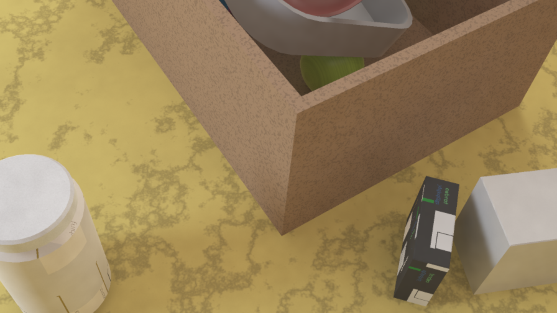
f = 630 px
Prompt: Order the box at column 427, row 241 and the spot at column 339, row 47 by distance to the camera: which is closest? Reply in plain English.
Response: The box at column 427, row 241, it seems.

Prompt: Distance of the spot at column 348, row 82 from the lens? Reply in plain English.
Response: Close to 438 millimeters.

Prompt: What is the true 3D distance from the box at column 427, row 241 to the spot at column 492, row 35? Reply in plain English.
Response: 173 millimeters or so.

Prompt: What depth would a depth sensor at the camera report for the spot at column 217, row 163? Reply in plain English.
Response: About 598 millimeters.

Prompt: distance camera the spot at column 102, row 309
Reply in plain English.
Response: Looks like 508 millimeters.

Prompt: Estimate how far from the lens the spot at column 512, row 33 is. Reply in plain English.
Response: Maybe 521 millimeters.

Prompt: Estimate how far from the lens the spot at column 526, row 216 is. Reply in plain English.
Response: Approximately 477 millimeters.

